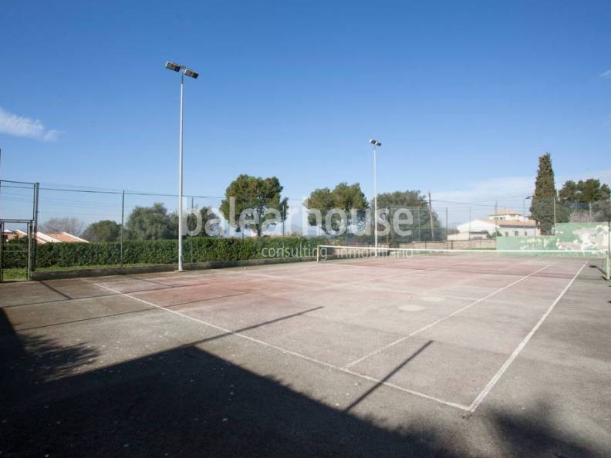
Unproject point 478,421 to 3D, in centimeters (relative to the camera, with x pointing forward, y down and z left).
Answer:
(404, 214, -191)

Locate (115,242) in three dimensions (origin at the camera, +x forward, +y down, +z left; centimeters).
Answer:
(1899, 74, 1016)

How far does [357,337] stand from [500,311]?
508 centimetres

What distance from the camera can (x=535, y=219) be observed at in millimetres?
48847

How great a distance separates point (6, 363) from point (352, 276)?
1442cm

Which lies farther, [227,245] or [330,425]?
[227,245]

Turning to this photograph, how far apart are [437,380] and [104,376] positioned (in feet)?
15.7

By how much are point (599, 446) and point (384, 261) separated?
82.5ft

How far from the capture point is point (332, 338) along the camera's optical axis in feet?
23.4

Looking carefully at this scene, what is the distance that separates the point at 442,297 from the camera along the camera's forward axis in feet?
39.6

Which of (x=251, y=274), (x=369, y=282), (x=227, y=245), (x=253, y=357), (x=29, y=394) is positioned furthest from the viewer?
(x=227, y=245)

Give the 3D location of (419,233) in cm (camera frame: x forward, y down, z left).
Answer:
(4301, 54, -1346)

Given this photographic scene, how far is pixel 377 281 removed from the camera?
53.4 feet

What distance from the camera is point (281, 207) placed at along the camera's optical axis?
33.2 meters

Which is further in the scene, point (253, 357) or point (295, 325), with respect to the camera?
point (295, 325)

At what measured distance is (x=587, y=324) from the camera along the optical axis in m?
8.62

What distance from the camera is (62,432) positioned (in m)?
3.68

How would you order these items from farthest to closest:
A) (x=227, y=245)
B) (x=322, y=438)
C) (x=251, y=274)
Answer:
(x=227, y=245), (x=251, y=274), (x=322, y=438)

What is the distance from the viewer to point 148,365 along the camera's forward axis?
5623 mm

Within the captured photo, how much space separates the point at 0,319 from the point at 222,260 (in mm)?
14898

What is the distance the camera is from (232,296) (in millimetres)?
12090

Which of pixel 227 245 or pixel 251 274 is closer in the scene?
pixel 251 274

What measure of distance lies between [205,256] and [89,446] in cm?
1962
